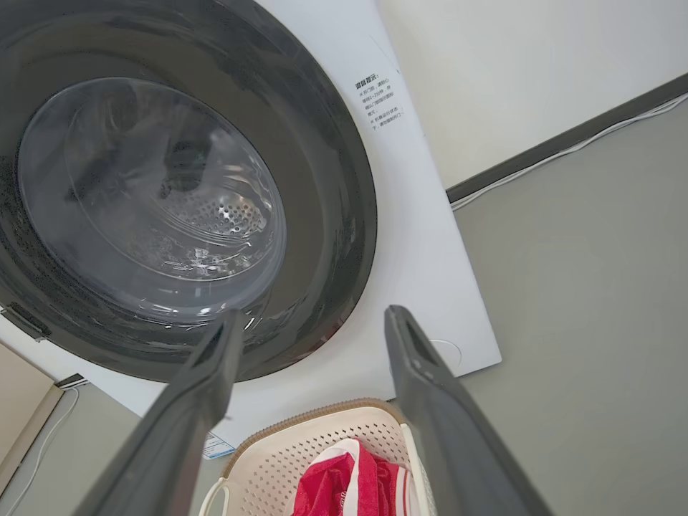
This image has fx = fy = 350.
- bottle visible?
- no
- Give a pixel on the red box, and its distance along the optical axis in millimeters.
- I can't tell, because I don't see any red box.
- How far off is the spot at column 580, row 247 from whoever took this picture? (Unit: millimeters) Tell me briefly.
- It's about 761 mm away.
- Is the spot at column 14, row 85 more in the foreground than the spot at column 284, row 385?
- yes
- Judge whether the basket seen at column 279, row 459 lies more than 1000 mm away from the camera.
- no
